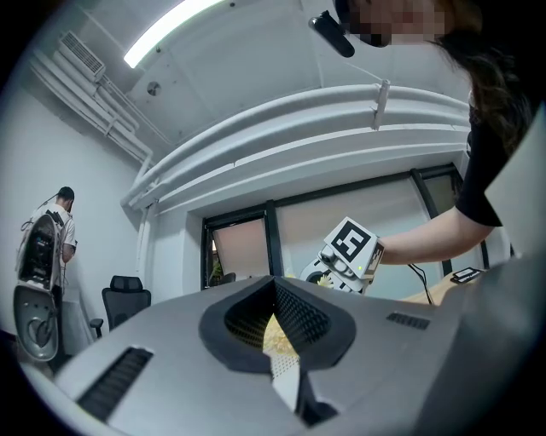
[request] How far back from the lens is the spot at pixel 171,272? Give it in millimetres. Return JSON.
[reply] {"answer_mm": 1184}
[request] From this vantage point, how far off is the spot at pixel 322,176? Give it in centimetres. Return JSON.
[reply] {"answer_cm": 107.5}
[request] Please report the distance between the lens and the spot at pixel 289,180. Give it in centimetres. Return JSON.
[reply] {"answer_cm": 108.5}
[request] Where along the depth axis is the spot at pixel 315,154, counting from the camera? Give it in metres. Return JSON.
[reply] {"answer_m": 1.075}
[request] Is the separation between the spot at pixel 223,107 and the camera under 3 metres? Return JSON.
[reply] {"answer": true}
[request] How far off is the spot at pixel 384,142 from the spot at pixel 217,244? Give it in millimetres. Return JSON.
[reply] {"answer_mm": 2243}
